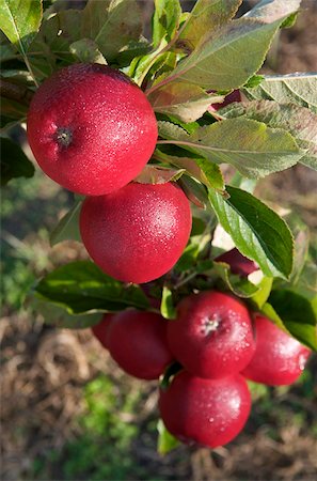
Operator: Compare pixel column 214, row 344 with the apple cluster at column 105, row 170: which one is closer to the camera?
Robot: The apple cluster at column 105, row 170.
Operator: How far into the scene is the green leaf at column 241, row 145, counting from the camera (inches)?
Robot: 24.3in.
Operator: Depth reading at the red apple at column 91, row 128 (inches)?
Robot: 23.1in.
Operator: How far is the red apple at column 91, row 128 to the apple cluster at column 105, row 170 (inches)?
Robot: 1.0in.
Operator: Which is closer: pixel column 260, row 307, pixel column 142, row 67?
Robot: Pixel column 142, row 67.
